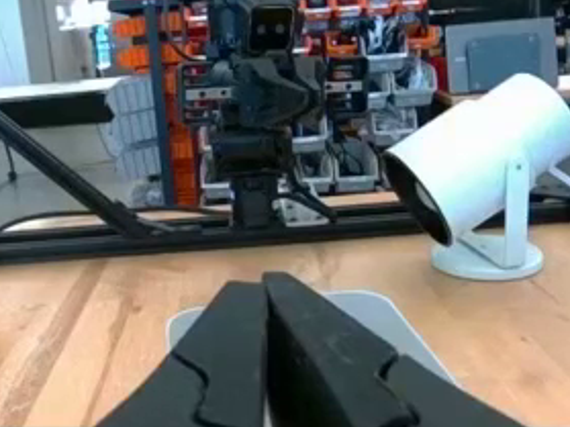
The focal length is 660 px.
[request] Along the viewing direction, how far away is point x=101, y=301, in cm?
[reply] about 65 cm
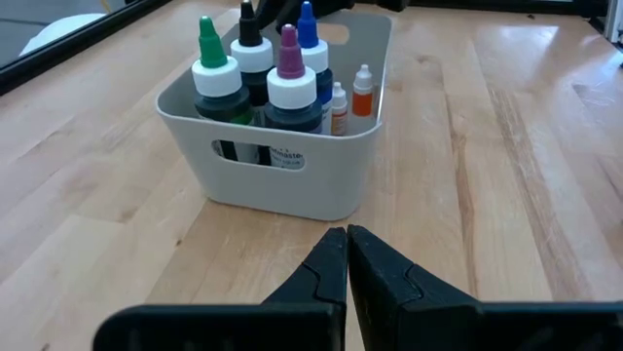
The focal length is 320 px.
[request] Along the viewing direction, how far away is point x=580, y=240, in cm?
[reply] about 21 cm
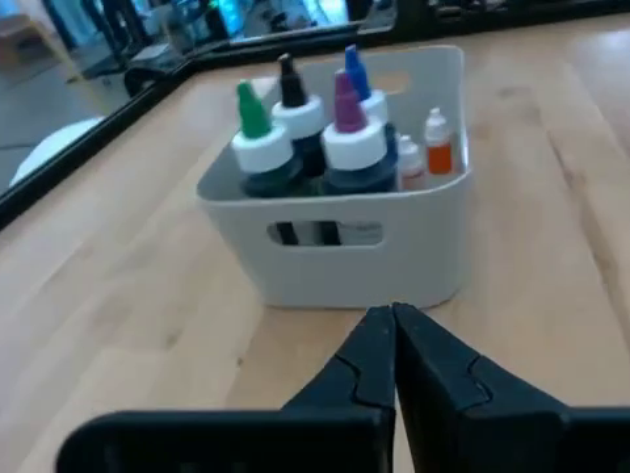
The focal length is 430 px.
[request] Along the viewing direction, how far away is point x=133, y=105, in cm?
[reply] about 61 cm
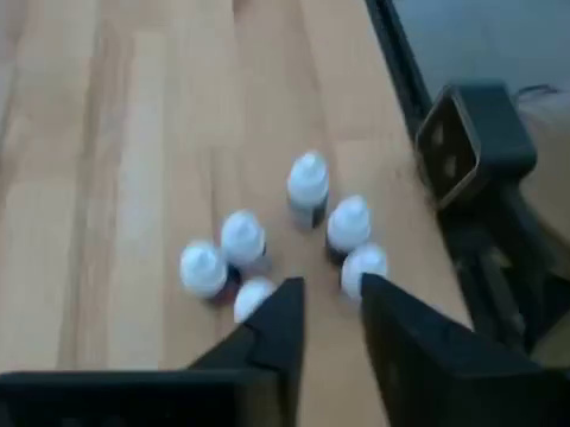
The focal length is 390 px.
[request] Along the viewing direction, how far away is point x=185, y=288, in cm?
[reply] about 18 cm
